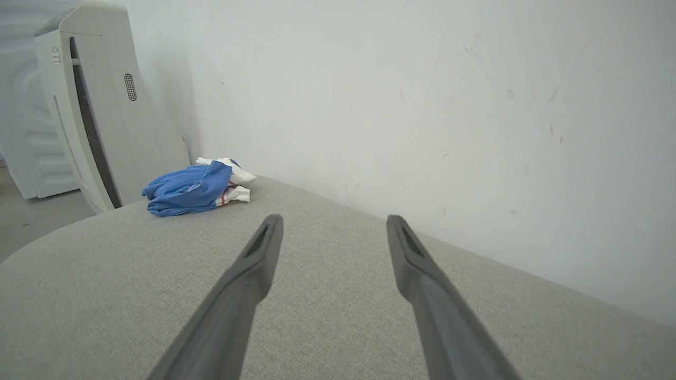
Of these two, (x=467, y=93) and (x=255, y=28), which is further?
(x=255, y=28)

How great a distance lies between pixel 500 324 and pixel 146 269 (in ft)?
1.42

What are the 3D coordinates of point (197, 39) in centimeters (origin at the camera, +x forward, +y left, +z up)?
(89.3, 49.9, 59.9)

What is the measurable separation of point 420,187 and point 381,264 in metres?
0.30

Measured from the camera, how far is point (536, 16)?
39.7 centimetres

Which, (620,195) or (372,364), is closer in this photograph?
(372,364)

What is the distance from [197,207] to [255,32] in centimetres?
57.1

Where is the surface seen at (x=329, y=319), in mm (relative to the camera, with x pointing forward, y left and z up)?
(270, 10, -114)

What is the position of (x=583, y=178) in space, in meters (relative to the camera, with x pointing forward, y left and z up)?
(0.428, -0.417, 0.054)

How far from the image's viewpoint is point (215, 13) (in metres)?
0.80

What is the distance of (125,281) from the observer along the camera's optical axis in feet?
1.03

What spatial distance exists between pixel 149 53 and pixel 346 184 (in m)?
1.13

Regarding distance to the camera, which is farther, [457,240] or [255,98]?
[255,98]

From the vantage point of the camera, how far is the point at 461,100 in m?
0.50

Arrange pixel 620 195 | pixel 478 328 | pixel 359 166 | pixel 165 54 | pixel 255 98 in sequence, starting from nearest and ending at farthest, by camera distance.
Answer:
pixel 478 328
pixel 620 195
pixel 359 166
pixel 255 98
pixel 165 54

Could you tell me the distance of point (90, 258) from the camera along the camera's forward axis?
355 millimetres

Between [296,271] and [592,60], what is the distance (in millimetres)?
540

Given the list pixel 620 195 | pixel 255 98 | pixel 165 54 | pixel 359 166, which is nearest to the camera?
pixel 620 195

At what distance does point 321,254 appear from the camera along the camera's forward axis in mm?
368

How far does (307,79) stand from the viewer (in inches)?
27.03

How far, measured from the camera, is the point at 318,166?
2.494 feet

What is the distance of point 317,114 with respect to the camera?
703 millimetres

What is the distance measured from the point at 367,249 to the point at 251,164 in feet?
2.27
